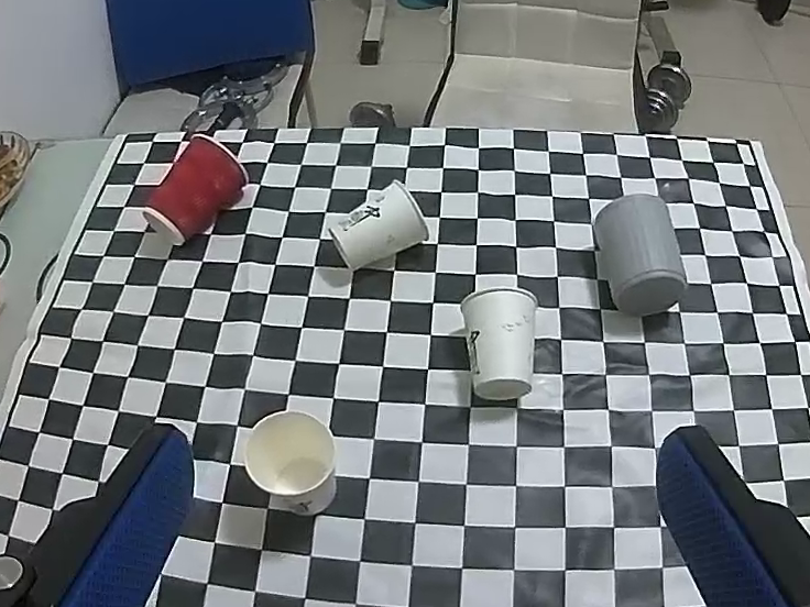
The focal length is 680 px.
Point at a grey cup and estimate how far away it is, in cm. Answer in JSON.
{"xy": [638, 256], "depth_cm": 64.5}
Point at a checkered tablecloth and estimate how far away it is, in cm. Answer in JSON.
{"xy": [593, 605], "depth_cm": 50.2}
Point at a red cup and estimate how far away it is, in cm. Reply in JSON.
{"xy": [195, 184], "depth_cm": 73.0}
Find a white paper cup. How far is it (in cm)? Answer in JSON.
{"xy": [291, 464], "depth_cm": 51.7}
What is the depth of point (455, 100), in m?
1.354
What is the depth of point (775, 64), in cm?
214.0
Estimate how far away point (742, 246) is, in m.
0.732
